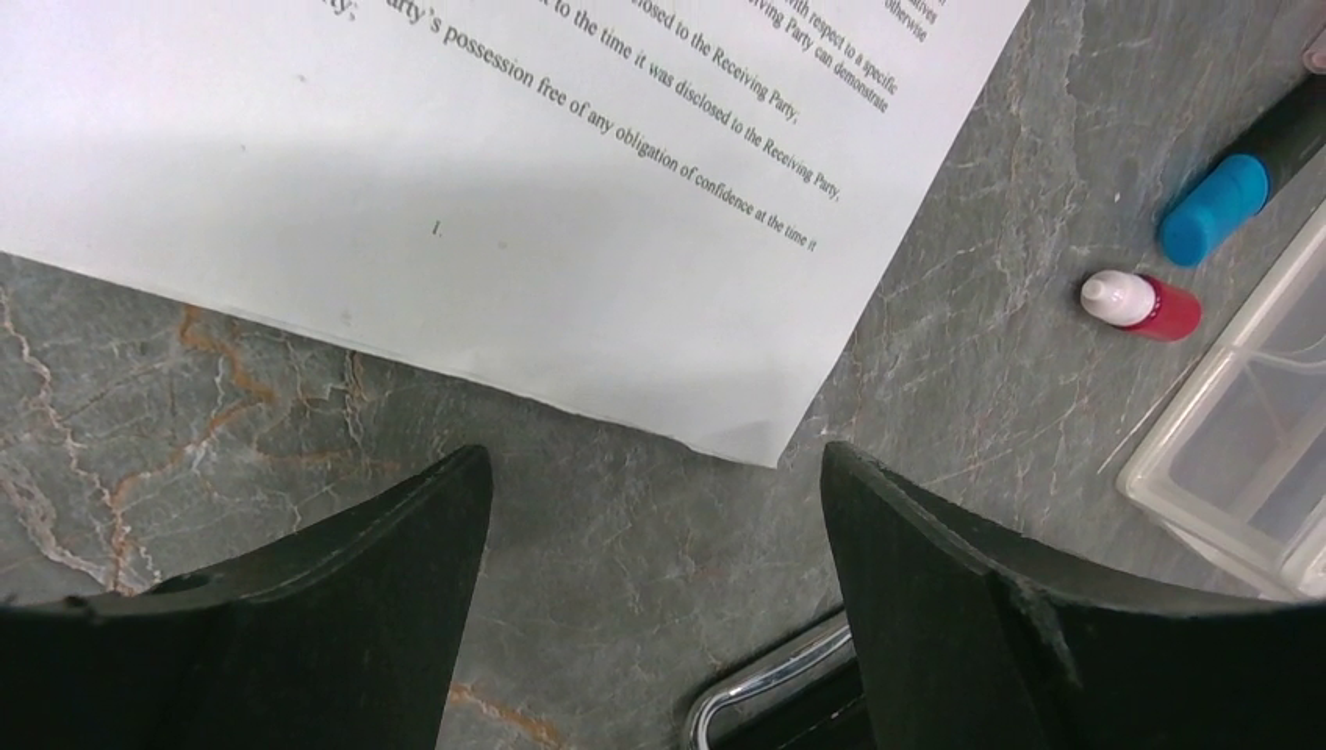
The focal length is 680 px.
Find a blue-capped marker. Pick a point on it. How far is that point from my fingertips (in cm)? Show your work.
Where the fingertips would meet: at (652, 453), depth ~ 15.0 cm
Blue-capped marker: at (1282, 141), depth ~ 23.3 cm
Ahead = object depth - fingertip depth = 23.3 - 15.0 = 8.3 cm
Right of the fingertips ~ 21.8 cm
Down from the fingertips ~ -9.9 cm
Straight-line distance = sqrt(ahead**2 + right**2 + down**2) = sqrt(8.3**2 + 21.8**2 + (-9.9)**2) = 25.3 cm
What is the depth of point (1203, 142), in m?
0.233
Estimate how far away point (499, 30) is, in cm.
11.8
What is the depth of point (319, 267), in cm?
12.1
